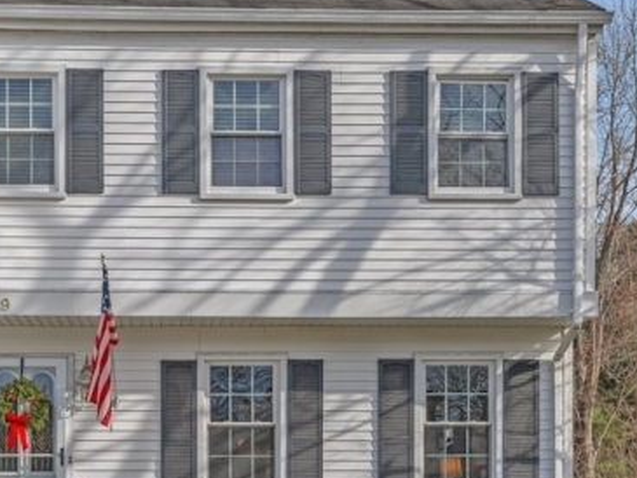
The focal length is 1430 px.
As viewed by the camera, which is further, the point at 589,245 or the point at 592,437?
the point at 592,437

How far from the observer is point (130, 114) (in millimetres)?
13640

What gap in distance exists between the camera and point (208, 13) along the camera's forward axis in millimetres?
13603

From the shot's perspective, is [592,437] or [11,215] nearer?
[11,215]

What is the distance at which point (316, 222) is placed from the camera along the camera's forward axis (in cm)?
1372

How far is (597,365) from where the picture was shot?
21560 millimetres

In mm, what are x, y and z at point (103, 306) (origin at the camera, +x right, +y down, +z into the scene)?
(-1912, 597, 12689)

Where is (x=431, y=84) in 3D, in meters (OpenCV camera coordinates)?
(1.08, -1.48, 14.00)

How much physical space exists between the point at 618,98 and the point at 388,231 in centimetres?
1066

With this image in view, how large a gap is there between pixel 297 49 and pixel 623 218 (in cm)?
1031

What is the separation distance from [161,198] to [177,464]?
259 centimetres

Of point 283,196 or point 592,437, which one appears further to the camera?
point 592,437

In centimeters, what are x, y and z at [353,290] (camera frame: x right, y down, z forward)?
(33, 49, 1366)

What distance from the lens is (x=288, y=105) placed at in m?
13.8

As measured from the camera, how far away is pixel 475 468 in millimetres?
14203

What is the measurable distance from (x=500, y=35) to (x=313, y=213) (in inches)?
97.7

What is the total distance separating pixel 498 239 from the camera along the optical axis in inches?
548

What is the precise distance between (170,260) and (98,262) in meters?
0.67

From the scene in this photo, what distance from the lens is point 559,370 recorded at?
47.3 feet

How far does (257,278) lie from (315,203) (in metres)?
0.92

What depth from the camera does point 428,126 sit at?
549 inches
